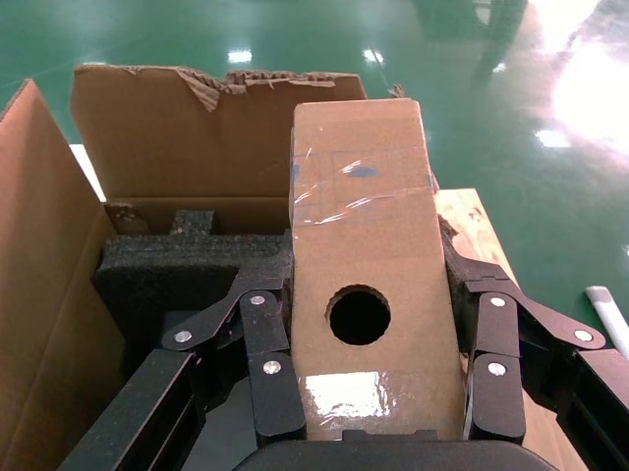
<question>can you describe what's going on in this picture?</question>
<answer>a black gripper is holding a brown cardboard box with a round hole and some clear tape on it. to the left is an open cardboard box with black foam inside, and there's a light wooden surface on the right. behind everything is a shiny green floor reflecting bright lights.</answer>
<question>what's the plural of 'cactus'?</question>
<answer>cacti or cactuses</answer>
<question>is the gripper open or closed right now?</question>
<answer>partly open, with its fingers around a cardboard box</answer>
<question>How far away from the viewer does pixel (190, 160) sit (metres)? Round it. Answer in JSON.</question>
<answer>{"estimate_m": 0.42}</answer>
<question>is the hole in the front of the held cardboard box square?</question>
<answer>no, it's round</answer>
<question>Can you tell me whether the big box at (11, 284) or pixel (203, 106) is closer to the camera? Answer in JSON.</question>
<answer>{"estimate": "big box at (11, 284)"}</answer>
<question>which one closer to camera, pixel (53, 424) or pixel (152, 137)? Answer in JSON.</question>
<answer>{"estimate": "pixel (53, 424)"}</answer>
